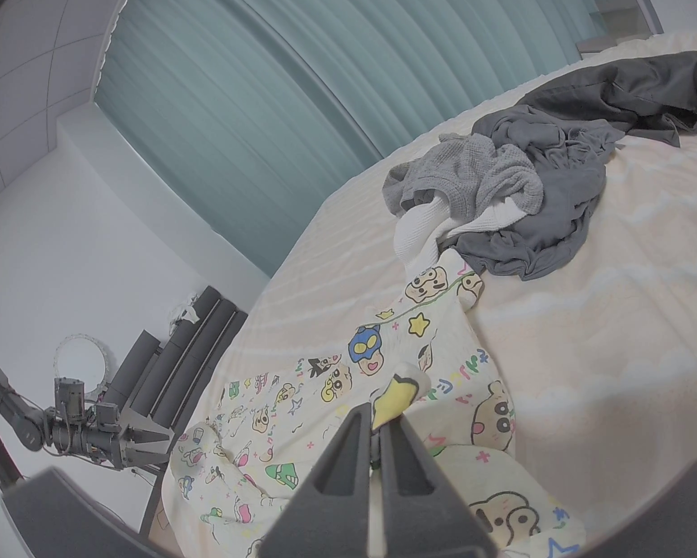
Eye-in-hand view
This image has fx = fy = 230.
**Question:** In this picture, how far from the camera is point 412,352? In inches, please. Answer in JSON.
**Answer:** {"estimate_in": 8.5}

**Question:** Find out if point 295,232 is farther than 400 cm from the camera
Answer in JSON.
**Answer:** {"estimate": false}

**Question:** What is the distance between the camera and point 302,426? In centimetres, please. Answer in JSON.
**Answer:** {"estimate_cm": 22.8}

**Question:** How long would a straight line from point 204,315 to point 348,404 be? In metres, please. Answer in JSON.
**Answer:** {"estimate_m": 2.031}

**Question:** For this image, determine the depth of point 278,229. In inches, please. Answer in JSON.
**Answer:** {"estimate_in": 78.7}

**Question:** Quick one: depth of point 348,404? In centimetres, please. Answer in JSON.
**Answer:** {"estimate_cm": 21.6}

